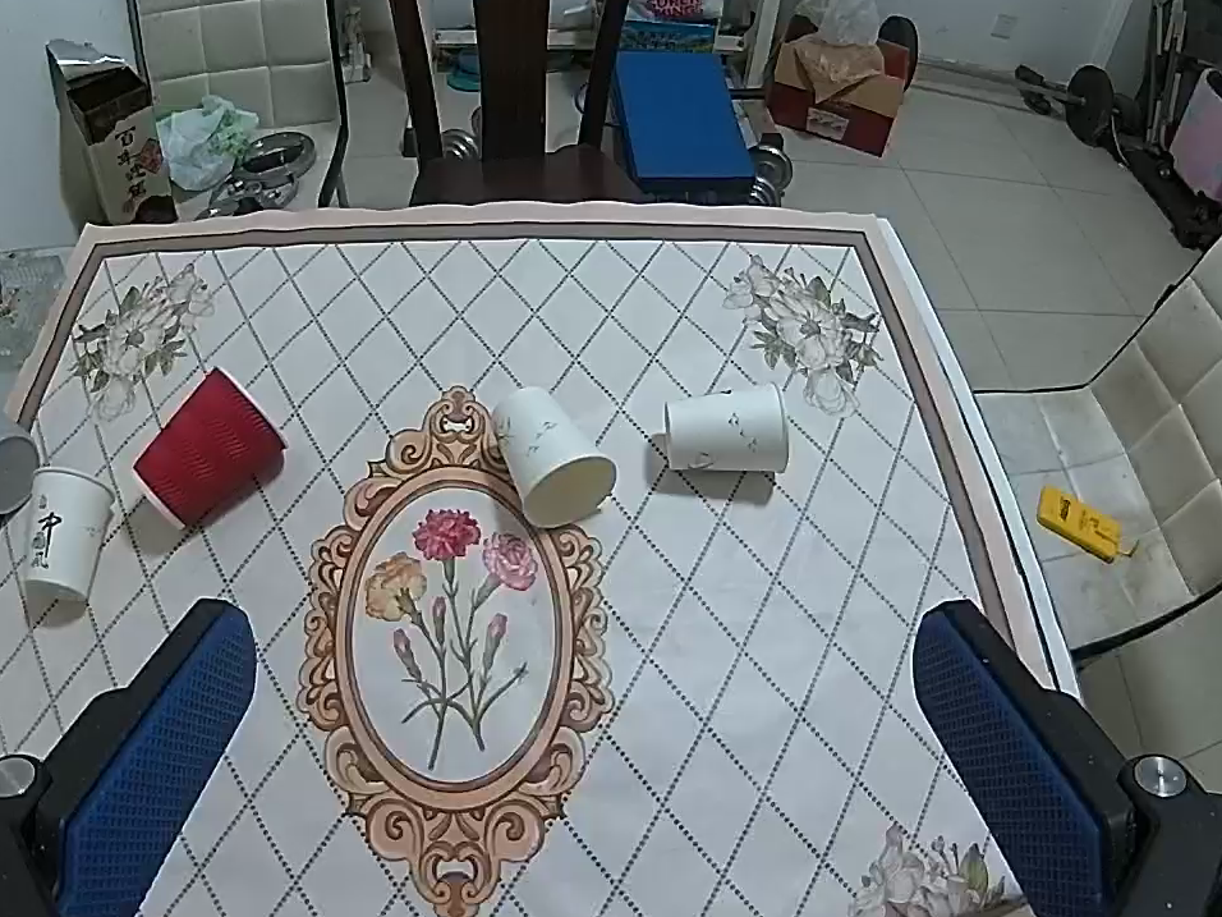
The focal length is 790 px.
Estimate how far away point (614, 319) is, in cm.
72.1
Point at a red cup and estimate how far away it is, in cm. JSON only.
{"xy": [217, 449], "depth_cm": 53.5}
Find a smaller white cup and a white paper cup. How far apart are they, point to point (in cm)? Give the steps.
Smaller white cup: at (68, 507), depth ≈ 49.5 cm
White paper cup: at (565, 478), depth ≈ 54.9 cm
Difference across the image ≈ 37.4 cm
Depth difference = 54.9 − 49.5 = 5.4 cm
Straight-line distance = √(difference across the image² + depth difference²) = √(37.4² + 5.4²) = 37.8 cm
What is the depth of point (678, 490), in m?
0.611
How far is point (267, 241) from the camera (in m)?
0.765
